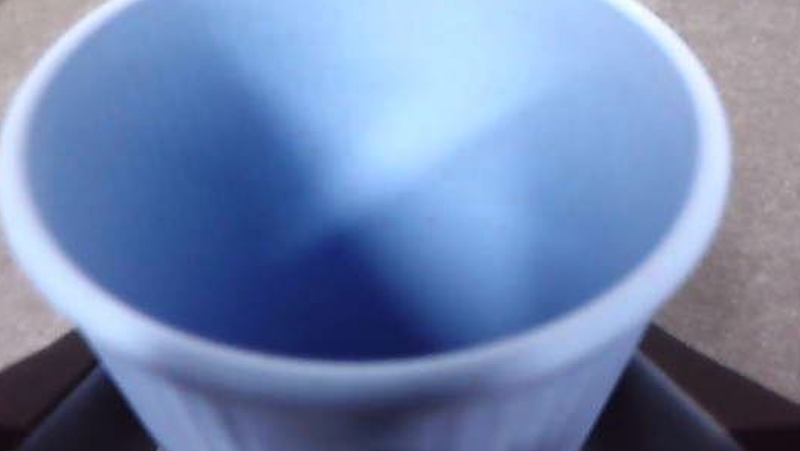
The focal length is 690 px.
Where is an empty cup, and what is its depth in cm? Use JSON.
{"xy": [359, 204], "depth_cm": 12.4}
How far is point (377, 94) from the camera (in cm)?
11.3
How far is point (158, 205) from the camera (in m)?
0.099
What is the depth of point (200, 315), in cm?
11.2
